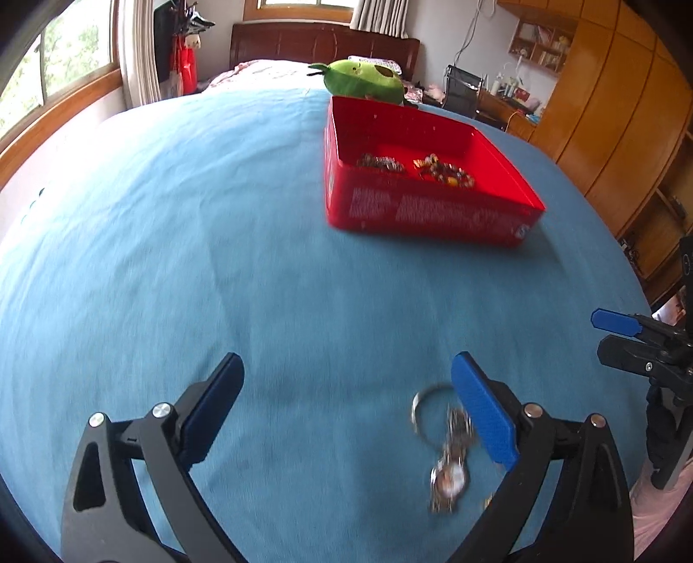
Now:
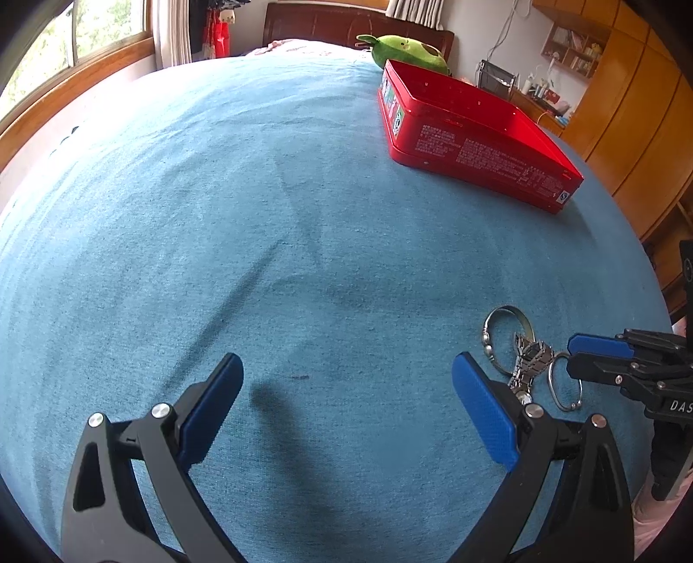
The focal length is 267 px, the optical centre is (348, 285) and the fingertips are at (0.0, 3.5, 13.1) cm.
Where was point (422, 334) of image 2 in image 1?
[348, 422]
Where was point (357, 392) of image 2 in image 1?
[290, 475]
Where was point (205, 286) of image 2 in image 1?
[162, 392]
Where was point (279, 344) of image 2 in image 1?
[223, 437]
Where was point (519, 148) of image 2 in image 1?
[464, 195]
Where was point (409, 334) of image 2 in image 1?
[335, 423]
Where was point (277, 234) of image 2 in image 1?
[212, 340]
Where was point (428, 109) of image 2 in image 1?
[356, 175]
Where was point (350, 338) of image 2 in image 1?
[281, 431]
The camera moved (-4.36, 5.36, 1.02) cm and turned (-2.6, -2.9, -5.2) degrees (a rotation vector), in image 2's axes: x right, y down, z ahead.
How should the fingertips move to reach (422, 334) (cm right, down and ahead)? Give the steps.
Match in image 1: (348, 422)
Lens distortion: too large to triangulate
Estimated depth ~ 14.9 cm
Right of the camera ~ 4.3 cm
Down from the camera ~ 2.8 cm
From the fingertips = (right, down, depth) - fingertips = (4.3, 2.8, 14.9) - (0.0, 3.5, 13.1) = (4.3, -0.7, 1.8) cm
If I closed now, would that point be between the fingertips? no
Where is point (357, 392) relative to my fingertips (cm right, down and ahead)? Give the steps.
Match in image 1: (290, 475)
Lens distortion: too large to triangulate
Estimated depth ~ 12.6 cm
Right of the camera ~ 0.5 cm
Down from the camera ~ 5.3 cm
From the fingertips = (right, down, depth) - fingertips = (0.5, 5.3, 12.6) - (0.0, 3.5, 13.1) = (0.5, 1.8, -0.5) cm
If I closed now, would that point be between the fingertips? maybe
